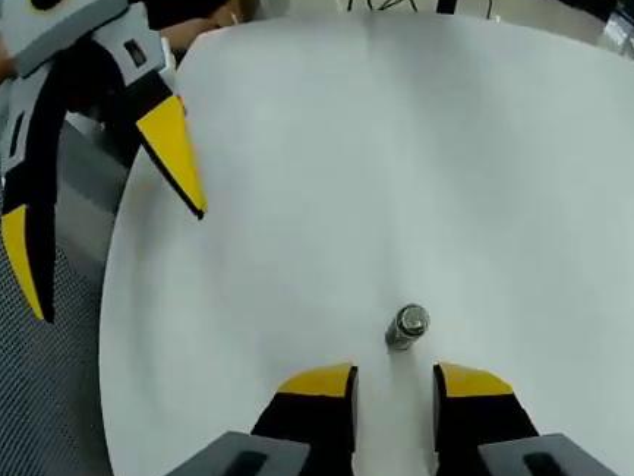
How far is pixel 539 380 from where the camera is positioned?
0.479 feet

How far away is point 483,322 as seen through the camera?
170mm

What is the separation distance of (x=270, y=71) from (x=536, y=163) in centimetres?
29.4

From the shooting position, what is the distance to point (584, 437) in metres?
0.117

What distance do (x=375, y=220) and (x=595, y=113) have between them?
339 millimetres

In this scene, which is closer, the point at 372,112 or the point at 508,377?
the point at 508,377

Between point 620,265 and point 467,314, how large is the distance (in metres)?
0.159

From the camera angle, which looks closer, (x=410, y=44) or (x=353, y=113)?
(x=353, y=113)

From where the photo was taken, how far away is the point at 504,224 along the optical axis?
0.199 m

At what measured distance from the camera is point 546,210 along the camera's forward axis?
200 mm

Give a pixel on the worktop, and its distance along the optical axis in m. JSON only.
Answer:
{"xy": [519, 150], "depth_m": 0.231}

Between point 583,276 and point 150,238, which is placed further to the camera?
point 150,238

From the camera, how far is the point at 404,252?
0.199 metres

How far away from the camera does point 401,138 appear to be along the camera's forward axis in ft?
0.807

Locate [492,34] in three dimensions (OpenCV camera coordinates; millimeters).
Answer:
(244, -310, 336)

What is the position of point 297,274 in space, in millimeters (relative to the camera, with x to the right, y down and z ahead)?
(-13, 24, 201)

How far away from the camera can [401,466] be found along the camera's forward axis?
139mm

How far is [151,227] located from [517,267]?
0.930 ft
